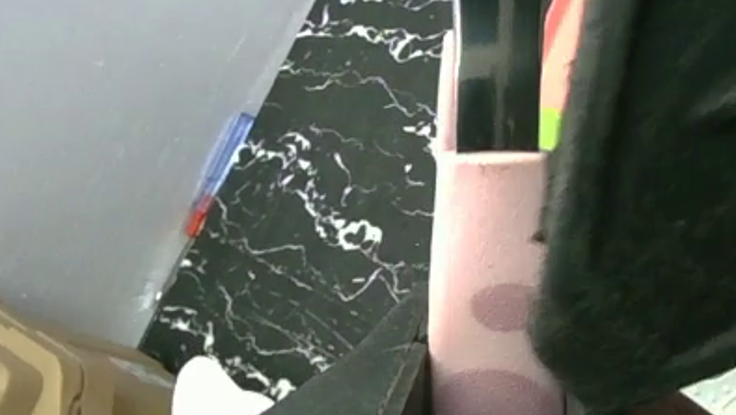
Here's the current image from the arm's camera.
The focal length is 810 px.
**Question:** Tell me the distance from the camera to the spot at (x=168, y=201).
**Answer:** 74.8 centimetres

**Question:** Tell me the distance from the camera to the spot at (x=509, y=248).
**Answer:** 10.3 centimetres

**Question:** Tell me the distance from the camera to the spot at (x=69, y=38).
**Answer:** 66.3 centimetres

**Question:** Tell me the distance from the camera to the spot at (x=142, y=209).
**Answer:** 73.4 centimetres

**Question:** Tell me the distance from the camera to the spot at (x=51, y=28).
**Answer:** 65.3 centimetres

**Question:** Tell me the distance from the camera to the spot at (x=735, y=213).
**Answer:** 6.5 centimetres

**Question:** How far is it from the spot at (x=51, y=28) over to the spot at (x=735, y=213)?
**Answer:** 65.8 centimetres

